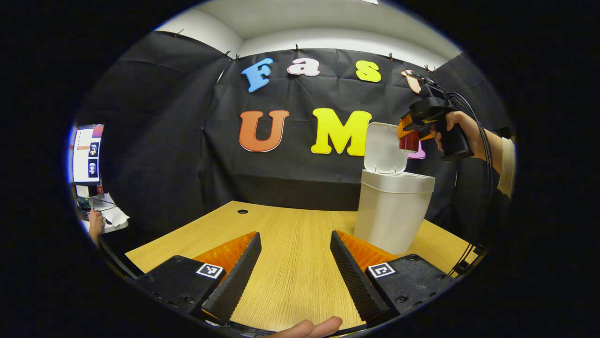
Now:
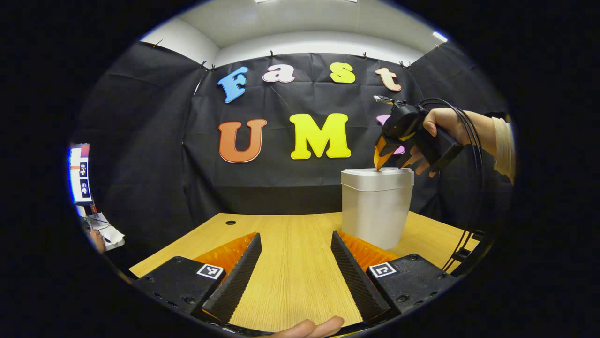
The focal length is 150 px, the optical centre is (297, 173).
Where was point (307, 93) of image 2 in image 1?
[331, 88]
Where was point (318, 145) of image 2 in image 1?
[339, 141]
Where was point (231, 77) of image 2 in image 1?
[255, 67]
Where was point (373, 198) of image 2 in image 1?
[392, 200]
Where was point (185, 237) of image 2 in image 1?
[194, 223]
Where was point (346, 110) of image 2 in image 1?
[370, 108]
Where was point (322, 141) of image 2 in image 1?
[344, 137]
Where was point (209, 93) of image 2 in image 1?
[232, 82]
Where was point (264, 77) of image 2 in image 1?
[289, 69]
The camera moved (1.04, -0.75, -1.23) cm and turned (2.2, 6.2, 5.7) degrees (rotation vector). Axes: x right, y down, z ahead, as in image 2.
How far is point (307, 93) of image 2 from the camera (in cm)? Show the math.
Same point in image 1: (331, 88)
Lens distortion: too large to triangulate
Estimated depth ≈ 80.8 cm
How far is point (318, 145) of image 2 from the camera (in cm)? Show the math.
Same point in image 1: (339, 141)
Lens distortion: small
Without the rotation = (339, 141) rotated by (-2.2, -6.2, -5.7) degrees = (319, 145)
Shift in x = 319 - 318 = 1 px, too small to triangulate
Estimated depth ≈ 81.1 cm
